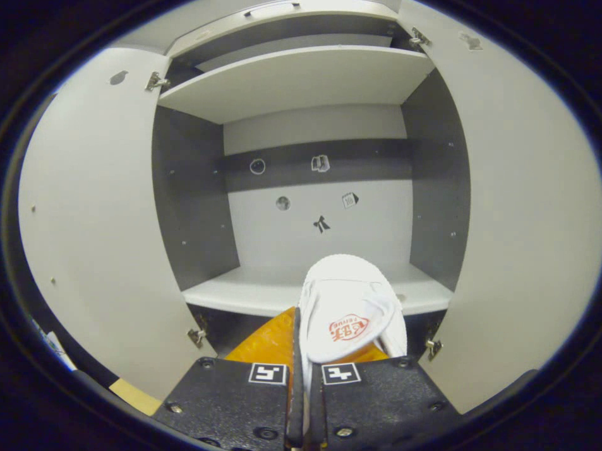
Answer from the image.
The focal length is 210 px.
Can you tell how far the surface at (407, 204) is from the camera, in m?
around 0.367 metres

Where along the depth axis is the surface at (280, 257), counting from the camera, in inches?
around 17.7 inches

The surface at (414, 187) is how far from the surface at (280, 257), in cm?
around 33.5 centimetres

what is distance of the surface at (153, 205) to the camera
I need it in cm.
around 27.0 centimetres

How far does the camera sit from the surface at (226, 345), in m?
around 0.381 metres

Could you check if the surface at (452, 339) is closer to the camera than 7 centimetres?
no

